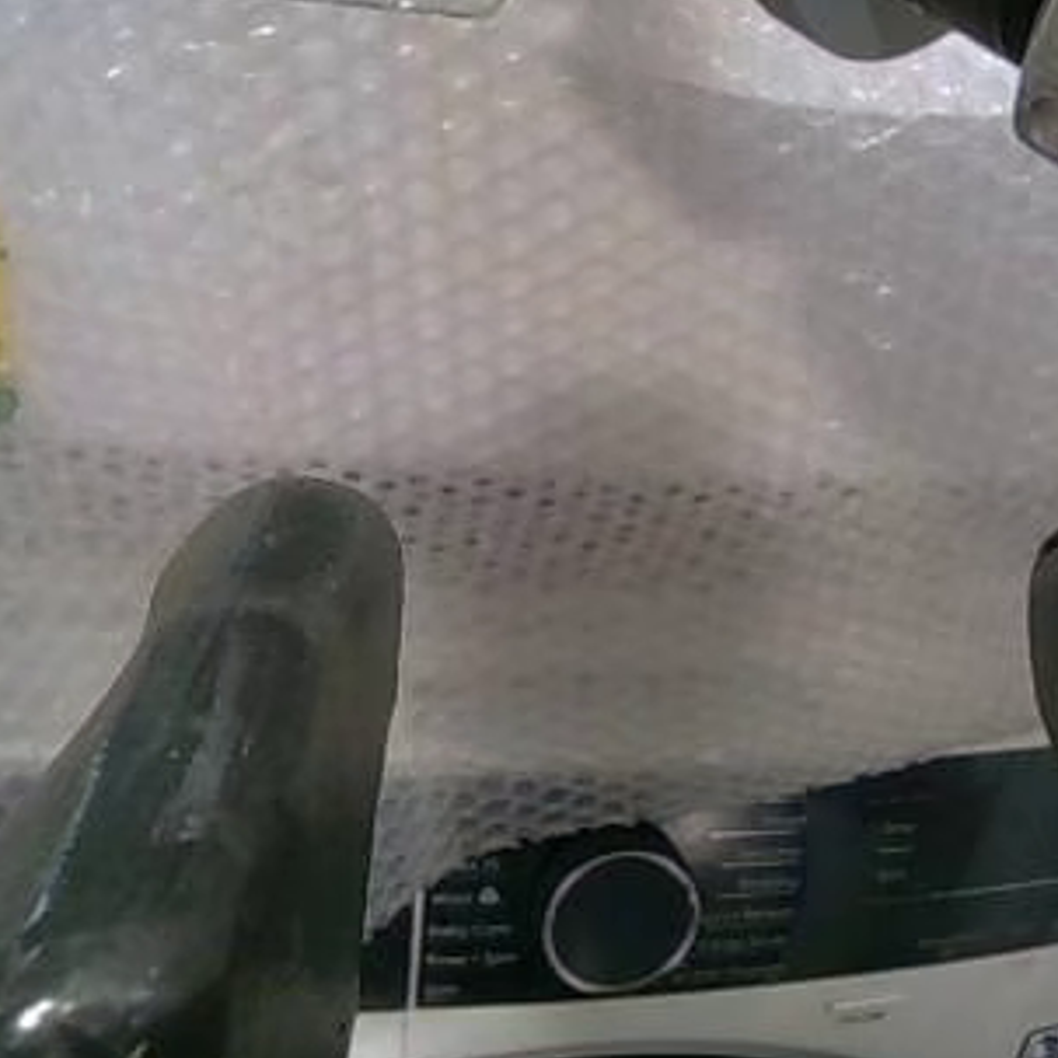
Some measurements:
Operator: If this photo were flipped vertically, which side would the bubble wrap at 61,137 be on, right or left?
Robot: Left.
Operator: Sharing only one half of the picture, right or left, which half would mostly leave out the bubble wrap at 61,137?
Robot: Right.
